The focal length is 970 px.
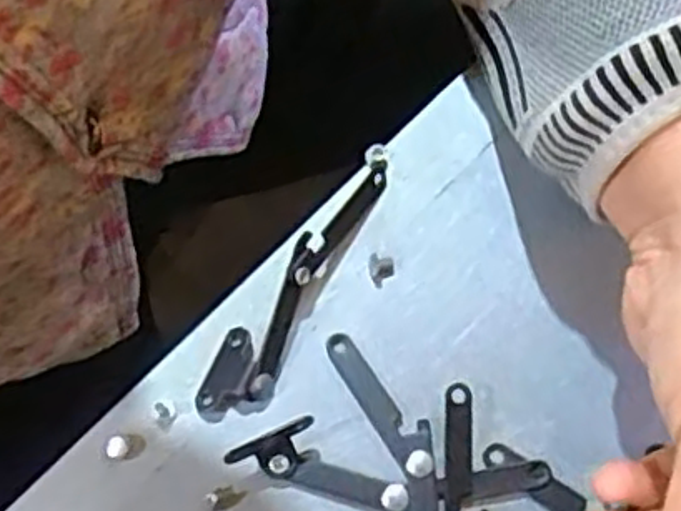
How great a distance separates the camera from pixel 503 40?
31.0cm

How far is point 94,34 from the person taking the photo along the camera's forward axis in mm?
286

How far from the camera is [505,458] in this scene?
0.304 m

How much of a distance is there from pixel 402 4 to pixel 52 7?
26.3 cm

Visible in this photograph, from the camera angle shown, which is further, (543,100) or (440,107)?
(440,107)

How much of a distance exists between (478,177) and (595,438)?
0.094m

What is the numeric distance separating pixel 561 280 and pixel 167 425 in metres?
0.137

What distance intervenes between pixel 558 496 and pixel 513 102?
12.3 centimetres

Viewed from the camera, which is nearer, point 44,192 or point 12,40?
point 12,40

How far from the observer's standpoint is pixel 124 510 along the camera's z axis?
29.4 cm

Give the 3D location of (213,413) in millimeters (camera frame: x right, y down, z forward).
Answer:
(-40, 50, 304)

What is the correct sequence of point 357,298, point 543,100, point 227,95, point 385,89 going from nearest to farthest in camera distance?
point 543,100 < point 357,298 < point 227,95 < point 385,89

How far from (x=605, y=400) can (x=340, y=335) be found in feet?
0.284

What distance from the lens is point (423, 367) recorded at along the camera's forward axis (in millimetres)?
313

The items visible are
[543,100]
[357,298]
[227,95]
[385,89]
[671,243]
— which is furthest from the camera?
[385,89]

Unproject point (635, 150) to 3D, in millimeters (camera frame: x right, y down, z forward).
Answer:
(78, -28, 265)

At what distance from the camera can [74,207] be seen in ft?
1.135

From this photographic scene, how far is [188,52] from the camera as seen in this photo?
0.349 meters

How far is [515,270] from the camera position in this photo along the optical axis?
32.4 centimetres

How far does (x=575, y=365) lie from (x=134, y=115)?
0.171 m

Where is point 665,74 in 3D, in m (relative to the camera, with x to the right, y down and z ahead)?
(0.082, -0.046, 0.254)

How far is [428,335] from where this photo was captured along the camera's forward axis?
31.6 cm
